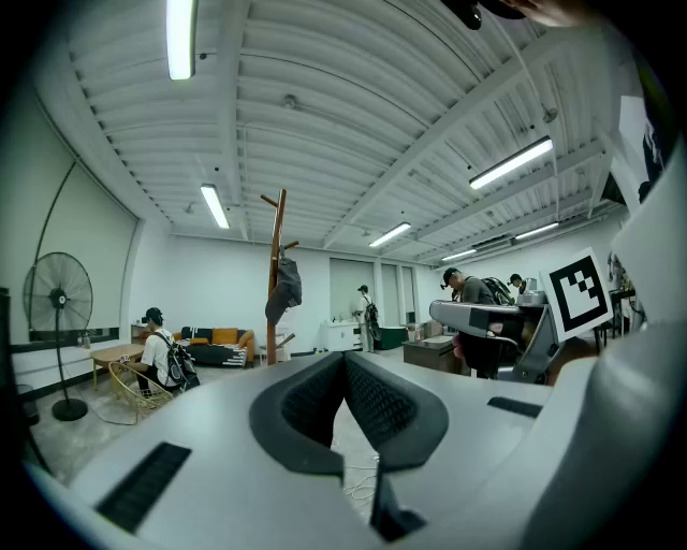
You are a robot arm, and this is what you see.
Q: Point to a stand, then give the depth in m.
A: column 278, row 232, 0.85 m
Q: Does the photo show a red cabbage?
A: No.
Q: From this vantage point, how far off is point column 428, row 329?
A: ~2.39 m.
